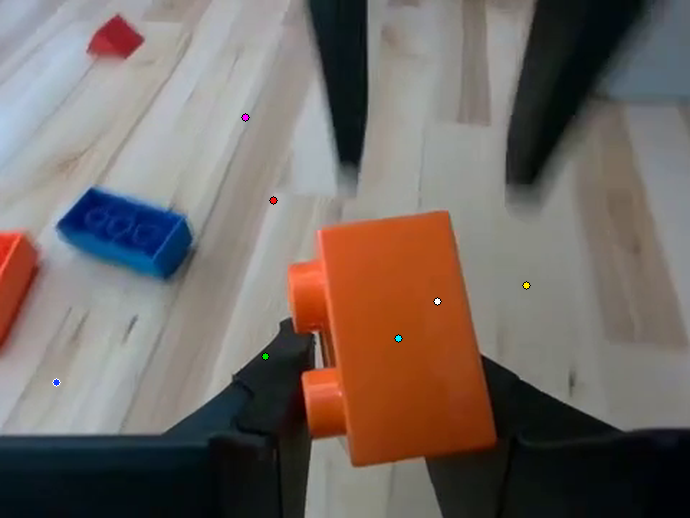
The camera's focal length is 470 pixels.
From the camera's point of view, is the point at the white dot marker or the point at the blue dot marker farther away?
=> The point at the blue dot marker.
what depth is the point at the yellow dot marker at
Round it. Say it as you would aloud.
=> Twenty-five centimetres.
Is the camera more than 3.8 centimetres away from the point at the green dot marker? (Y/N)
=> Y.
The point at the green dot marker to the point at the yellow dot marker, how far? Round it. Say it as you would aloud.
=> Twenty centimetres.
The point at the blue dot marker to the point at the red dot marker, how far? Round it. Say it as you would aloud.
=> Fifteen centimetres.
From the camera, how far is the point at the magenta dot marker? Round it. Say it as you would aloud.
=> Thirty-three centimetres.
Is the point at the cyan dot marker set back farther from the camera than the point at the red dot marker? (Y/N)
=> N.
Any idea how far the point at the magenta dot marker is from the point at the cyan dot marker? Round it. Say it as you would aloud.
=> Thirty centimetres.
